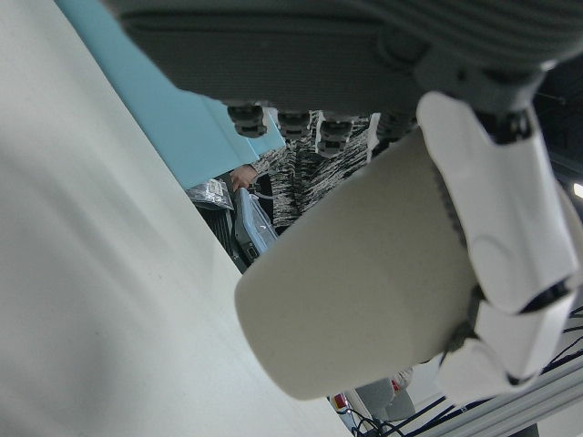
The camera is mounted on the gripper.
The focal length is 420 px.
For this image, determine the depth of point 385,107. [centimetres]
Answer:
8.9 centimetres
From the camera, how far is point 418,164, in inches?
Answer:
4.4 inches
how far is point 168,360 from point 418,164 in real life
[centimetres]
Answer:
20.1 centimetres
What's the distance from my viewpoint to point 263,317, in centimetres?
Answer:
13.4 centimetres
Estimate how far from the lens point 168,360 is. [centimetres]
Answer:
25.0 centimetres
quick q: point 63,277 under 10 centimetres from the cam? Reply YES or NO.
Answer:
NO
